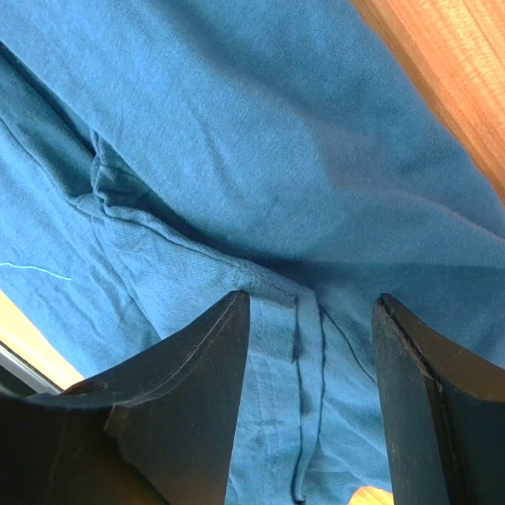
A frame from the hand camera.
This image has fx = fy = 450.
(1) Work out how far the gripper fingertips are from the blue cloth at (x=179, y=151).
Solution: My estimate: 0.063 metres.
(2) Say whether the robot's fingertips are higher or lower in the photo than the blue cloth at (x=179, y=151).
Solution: The robot's fingertips are lower in the photo.
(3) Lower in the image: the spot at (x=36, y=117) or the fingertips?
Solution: In the image, the fingertips appear lower than the spot at (x=36, y=117).
